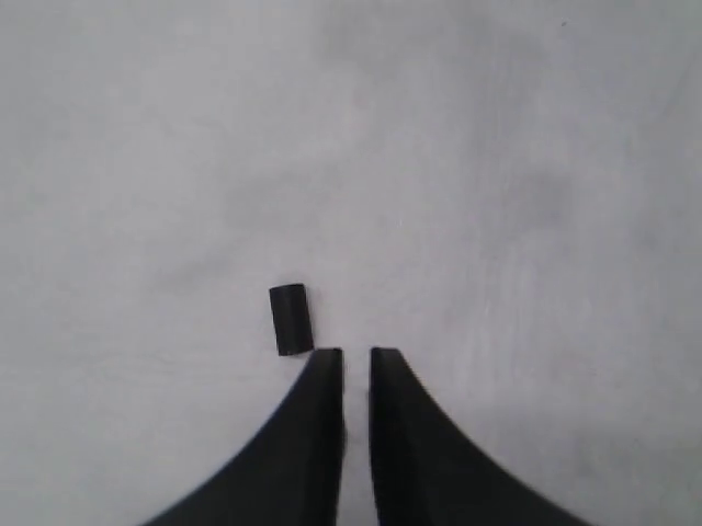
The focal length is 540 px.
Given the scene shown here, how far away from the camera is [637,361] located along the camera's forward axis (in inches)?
11.37

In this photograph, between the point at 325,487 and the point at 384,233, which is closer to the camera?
the point at 325,487

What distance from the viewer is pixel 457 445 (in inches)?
3.08

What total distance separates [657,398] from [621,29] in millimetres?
207

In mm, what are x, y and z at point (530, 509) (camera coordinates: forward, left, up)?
(62, -20, -31)

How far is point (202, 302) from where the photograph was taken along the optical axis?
27.7cm

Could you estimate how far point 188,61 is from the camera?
29.3 cm

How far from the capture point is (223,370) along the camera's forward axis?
273mm

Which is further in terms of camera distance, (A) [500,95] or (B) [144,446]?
(A) [500,95]

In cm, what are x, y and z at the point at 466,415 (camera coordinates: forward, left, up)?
(27.9, -5.9, -9.0)

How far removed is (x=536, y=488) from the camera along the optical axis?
276mm

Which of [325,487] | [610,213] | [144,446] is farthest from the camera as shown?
[610,213]

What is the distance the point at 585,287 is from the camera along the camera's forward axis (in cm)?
29.2

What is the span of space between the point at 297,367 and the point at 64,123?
17.6cm

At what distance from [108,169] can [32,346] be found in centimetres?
9.5

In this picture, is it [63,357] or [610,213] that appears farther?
[610,213]

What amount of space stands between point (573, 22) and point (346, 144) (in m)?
0.150

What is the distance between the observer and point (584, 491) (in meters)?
0.278

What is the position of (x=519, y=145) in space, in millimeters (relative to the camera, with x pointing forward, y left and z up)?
(301, -93, 52)

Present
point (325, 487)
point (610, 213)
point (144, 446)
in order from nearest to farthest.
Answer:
point (325, 487), point (144, 446), point (610, 213)

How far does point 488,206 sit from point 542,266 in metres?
0.043

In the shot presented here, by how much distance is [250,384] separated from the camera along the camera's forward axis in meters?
0.273

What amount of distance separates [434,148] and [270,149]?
0.090 meters
